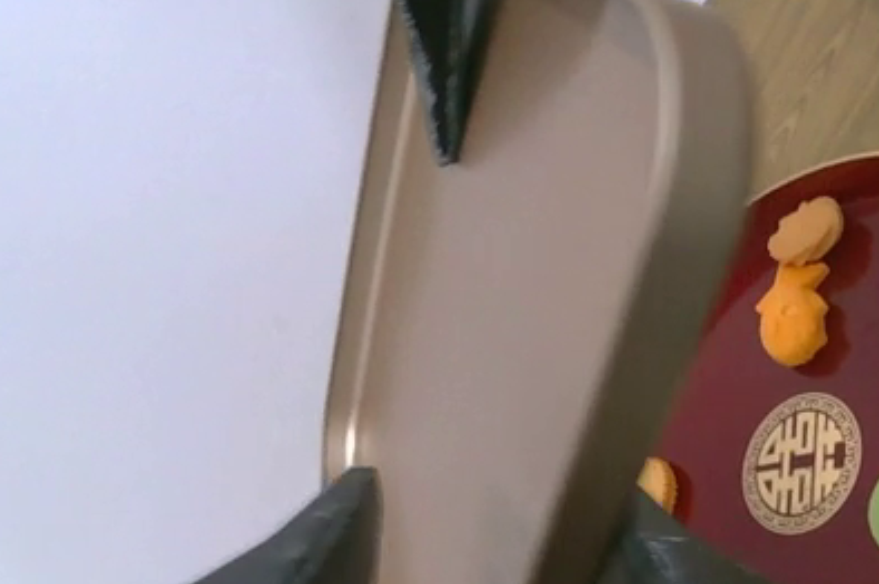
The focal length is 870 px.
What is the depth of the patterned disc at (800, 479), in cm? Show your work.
Physical size ≈ 7.0 cm
Edges: (800, 395), (800, 533)
Size in pixels = 533 - 395 = 138 px
Depth = focal length × physical size / size in pixels = 870 × 7.0 / 138 = 44.1 cm
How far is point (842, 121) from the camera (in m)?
0.481
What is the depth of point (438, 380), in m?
0.214
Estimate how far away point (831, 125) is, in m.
0.487
